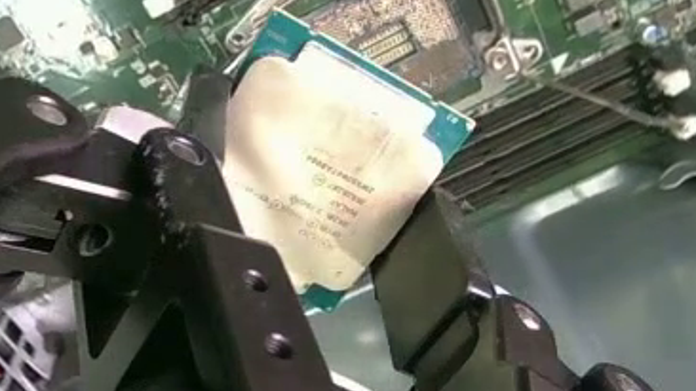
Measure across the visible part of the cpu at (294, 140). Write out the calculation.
Real span ≈ 4.4 cm
Edge pixels: (228, 89), (402, 225)
Span in pixels = √((402 − 228)² + (225 − 89)²) = 221 px
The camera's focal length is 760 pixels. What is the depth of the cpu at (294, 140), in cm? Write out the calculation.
Depth = focal length × real span / span in pixels = 760 × 4.4 / 221 = 15.1 cm
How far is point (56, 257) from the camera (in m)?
0.104
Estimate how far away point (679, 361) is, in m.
0.224
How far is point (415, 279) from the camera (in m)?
0.140
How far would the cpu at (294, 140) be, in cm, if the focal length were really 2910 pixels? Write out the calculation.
Depth = focal length × real span / span in pixels = 2910 × 4.4 / 221 = 57.9 cm
